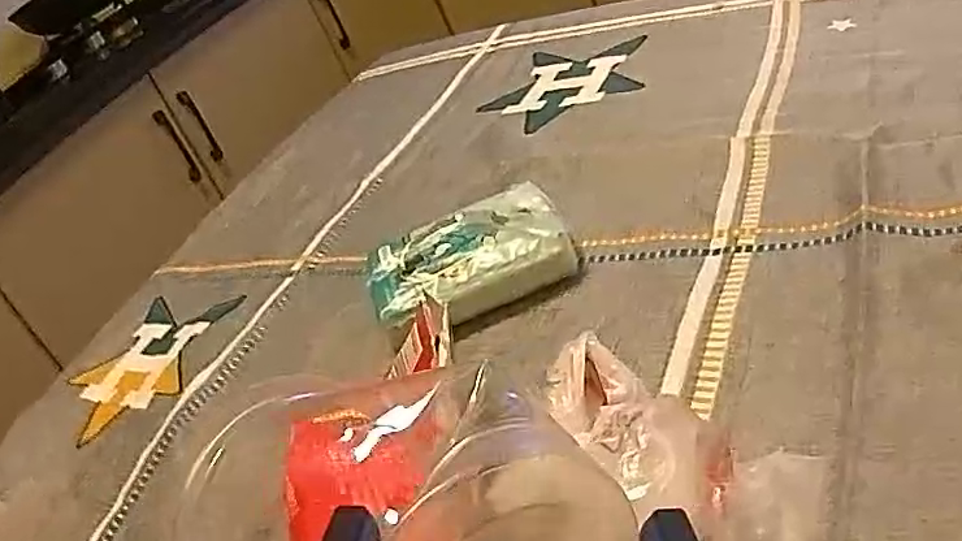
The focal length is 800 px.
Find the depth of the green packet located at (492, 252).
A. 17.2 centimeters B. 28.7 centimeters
B
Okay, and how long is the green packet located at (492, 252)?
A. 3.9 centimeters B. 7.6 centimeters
B
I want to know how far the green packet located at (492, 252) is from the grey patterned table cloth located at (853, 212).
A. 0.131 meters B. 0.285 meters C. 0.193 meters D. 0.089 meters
A
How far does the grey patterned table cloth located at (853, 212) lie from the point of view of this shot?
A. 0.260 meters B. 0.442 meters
A
